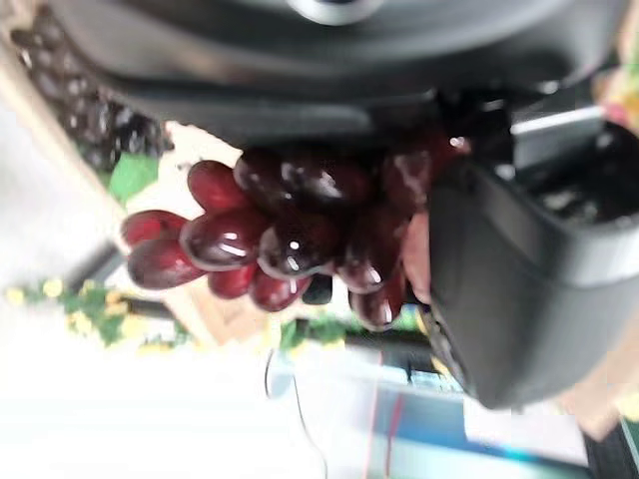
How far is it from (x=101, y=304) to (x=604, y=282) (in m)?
0.656

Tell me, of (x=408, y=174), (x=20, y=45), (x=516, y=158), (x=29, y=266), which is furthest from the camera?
(x=29, y=266)

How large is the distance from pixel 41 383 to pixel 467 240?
2.397 feet

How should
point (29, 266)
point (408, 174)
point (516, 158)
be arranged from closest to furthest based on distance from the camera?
1. point (516, 158)
2. point (408, 174)
3. point (29, 266)

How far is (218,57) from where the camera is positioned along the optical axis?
0.052m

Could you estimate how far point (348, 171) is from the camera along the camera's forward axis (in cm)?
8.3

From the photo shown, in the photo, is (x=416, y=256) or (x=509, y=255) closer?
(x=509, y=255)

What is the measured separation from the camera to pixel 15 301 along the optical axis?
0.488 m

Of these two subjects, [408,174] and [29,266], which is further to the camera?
[29,266]

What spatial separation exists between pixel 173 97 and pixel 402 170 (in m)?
0.051

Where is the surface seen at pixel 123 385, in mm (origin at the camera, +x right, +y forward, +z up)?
(-449, 654, -290)

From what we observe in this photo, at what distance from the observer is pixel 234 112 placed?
0.065 meters

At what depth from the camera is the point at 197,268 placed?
0.307 ft

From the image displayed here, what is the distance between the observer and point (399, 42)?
0.045 meters

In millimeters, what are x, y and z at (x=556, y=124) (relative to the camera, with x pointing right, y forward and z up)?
(38, 53, 21)

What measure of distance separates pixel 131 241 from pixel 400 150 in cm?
8.4

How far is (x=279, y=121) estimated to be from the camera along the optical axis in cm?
7.0

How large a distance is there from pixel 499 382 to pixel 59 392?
0.740 m

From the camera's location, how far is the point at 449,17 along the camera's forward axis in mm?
45

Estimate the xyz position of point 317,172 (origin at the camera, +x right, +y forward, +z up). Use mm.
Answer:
(-5, 83, 21)

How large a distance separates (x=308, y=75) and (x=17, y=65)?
302 mm

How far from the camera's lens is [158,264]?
3.43 inches
